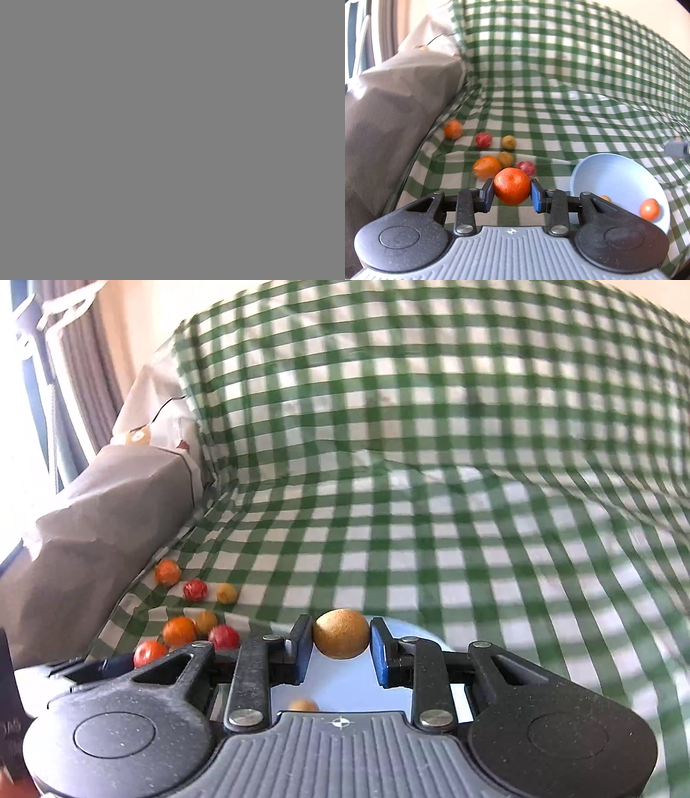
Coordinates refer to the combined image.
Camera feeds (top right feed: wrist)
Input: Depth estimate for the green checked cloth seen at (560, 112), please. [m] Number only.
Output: 0.427
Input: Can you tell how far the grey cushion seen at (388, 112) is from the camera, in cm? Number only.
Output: 17.1
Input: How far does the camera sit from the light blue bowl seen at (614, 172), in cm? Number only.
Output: 25.0
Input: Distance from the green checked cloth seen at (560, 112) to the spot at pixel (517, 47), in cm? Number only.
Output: 27.0
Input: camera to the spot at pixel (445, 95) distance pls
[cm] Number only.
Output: 33.8
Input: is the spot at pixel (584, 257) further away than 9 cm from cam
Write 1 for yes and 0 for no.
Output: 0
